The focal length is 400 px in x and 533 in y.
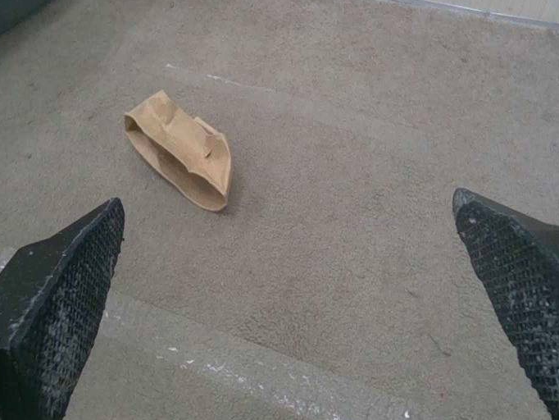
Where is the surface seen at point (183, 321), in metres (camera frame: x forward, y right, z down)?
(0.463, -0.114, 0.099)

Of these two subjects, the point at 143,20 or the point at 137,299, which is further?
the point at 143,20

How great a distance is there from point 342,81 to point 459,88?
0.226 metres

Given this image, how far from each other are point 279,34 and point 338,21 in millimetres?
148

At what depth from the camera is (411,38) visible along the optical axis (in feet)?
2.912

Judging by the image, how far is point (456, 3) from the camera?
0.973 metres

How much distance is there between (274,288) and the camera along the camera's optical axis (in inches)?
19.68

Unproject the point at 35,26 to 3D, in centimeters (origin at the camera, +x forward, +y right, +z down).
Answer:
(85.7, -55.4, -31.3)

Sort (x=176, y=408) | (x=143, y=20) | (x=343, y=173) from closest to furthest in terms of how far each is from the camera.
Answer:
(x=176, y=408)
(x=343, y=173)
(x=143, y=20)

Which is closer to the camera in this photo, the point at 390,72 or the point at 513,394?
the point at 513,394

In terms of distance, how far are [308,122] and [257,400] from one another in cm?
39.2

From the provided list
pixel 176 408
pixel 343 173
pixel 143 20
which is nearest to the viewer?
pixel 176 408

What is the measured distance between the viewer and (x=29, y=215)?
0.542 metres

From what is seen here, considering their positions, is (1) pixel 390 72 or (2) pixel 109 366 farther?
(1) pixel 390 72

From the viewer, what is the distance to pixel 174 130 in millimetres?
576

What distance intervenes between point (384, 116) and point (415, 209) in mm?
176

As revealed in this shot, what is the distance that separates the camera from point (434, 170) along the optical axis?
2.108 feet

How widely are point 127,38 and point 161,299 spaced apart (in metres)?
0.543

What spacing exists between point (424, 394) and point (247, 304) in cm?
20.9

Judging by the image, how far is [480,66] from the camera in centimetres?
83.2

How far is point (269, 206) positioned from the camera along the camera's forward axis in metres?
0.580

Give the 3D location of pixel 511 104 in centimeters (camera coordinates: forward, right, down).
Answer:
(75.8, 42.9, -14.7)

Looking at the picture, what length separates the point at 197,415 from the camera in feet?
1.325
